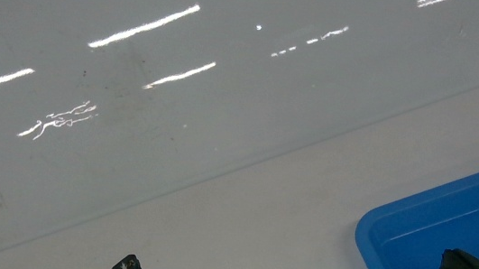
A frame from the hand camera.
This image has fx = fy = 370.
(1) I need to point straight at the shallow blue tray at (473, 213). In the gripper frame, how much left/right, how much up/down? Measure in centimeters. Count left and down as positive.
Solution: (-20.5, 14.3)
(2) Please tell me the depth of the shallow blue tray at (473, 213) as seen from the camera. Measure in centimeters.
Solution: 36.9
